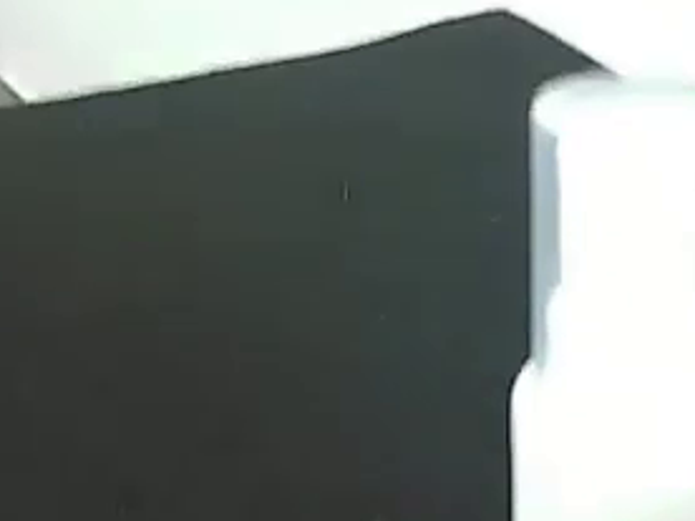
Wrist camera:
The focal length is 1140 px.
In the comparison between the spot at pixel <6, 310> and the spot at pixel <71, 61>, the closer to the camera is the spot at pixel <6, 310>.
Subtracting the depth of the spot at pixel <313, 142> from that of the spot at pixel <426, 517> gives -15.5 cm.
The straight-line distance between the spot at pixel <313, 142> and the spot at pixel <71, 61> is 63.8 cm.
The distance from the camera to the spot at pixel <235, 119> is 41.7 cm.
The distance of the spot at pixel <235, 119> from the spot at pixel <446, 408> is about 17.2 cm.
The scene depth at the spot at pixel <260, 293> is 32.5 cm.
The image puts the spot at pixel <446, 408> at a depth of 28.2 cm.
